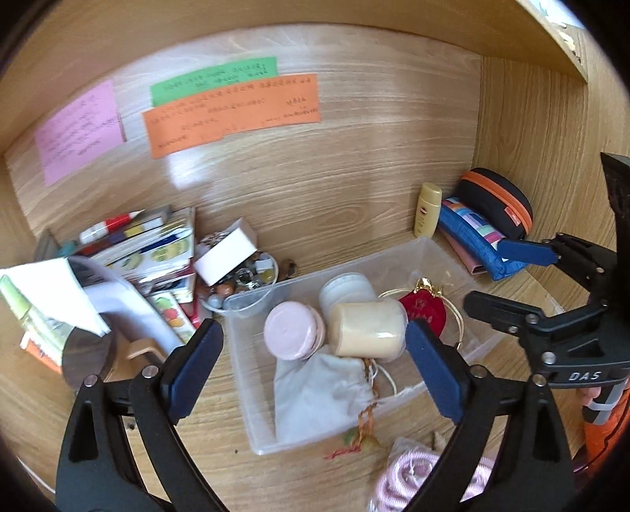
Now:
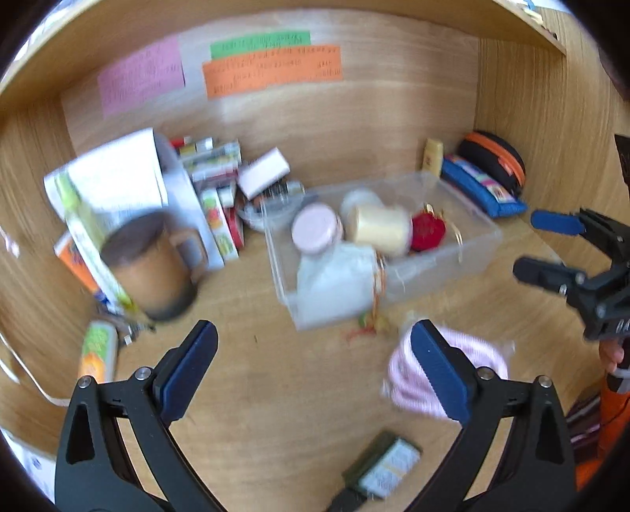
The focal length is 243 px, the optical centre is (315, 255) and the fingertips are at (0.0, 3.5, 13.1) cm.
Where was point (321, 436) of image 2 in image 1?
out of view
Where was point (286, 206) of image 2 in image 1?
[255, 299]
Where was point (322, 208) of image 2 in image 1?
[299, 308]
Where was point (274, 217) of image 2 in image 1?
[242, 310]
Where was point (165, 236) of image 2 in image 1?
[121, 349]
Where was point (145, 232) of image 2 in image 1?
[96, 356]
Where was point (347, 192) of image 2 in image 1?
[328, 280]
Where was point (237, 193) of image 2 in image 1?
[196, 283]
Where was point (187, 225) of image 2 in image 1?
[143, 332]
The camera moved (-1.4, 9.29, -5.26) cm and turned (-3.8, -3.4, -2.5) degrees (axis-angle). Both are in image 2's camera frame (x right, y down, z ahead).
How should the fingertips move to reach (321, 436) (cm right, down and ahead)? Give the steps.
Same point in image 1: out of view, so can't triangulate
Depth by eye: about 16.6 cm
Right of the camera: about 0.5 cm
Down from the camera: about 15.7 cm
Offset = (right, down, depth) - fingertips = (0.5, 15.7, 16.6) - (0.0, 3.5, 13.1) = (0.5, 12.2, 3.5) cm
Between the fingers? no
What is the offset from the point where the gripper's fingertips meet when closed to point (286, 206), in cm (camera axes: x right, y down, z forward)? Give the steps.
Same point in image 1: (255, 299)
Lens distortion: small
Without the rotation = (255, 299) rotated by (3.8, 3.4, 2.5) degrees = (269, 280)
Shift in y = 280 - 206 = 74 px
Pixels from centre = 280 - 255 = 25 px
Depth = (focal length * move down - pixels from centre * move ahead) / shift = (243 * 9.29 - 25 * (-5.26)) / 74 = (2257.47 - (-131.5)) / 74 = 2388.97 / 74 = 32.3 cm
Right of the camera = (x - centre x) * depth / focal length = (286 - 315) * 32.3 / 243 = -3.9 cm
Down from the camera = (y - centre y) * depth / focal length = (206 - 255) * 32.3 / 243 = -6.5 cm
Offset = (right, down, depth) - fingertips = (-3.9, -6.5, 32.3) - (0.0, 3.5, 13.1) = (-3.9, -10.0, 19.2) cm
Between the fingers? no
